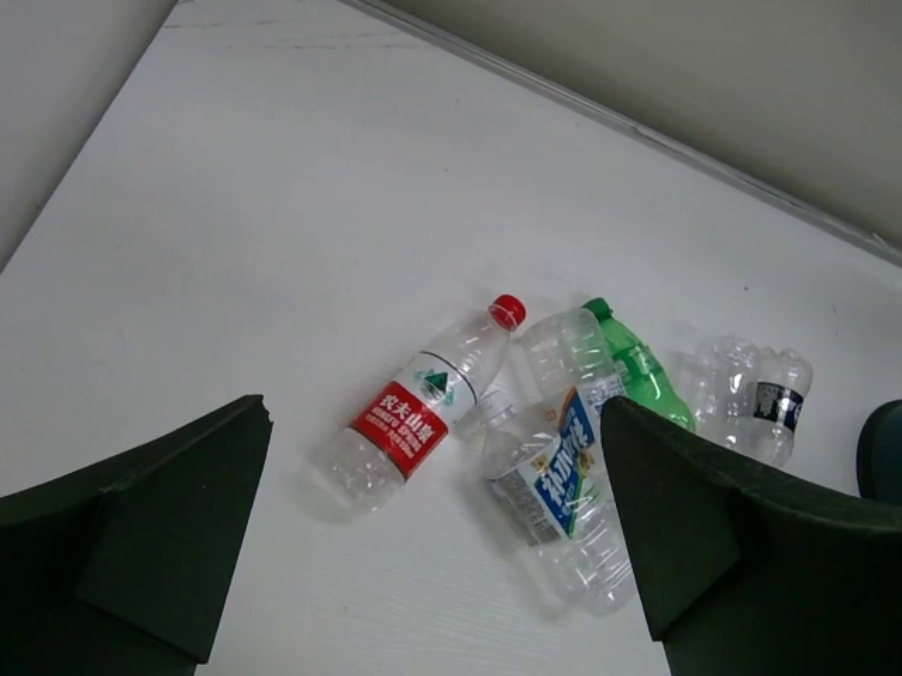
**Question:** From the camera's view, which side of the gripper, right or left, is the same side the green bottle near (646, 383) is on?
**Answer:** right

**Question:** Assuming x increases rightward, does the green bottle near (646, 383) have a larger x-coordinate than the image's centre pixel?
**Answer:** yes

